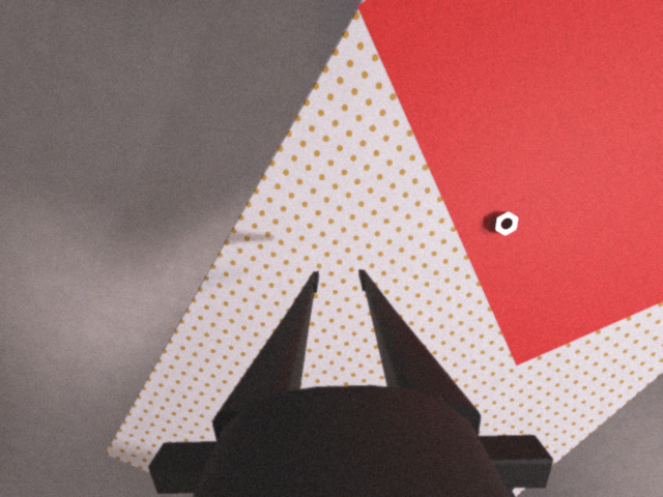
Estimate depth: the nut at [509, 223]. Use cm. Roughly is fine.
24 cm.

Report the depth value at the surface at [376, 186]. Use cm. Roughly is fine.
24 cm.

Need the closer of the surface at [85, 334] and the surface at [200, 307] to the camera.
The surface at [200, 307].

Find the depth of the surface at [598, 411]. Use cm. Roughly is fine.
31 cm.

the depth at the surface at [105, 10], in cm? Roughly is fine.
71 cm.

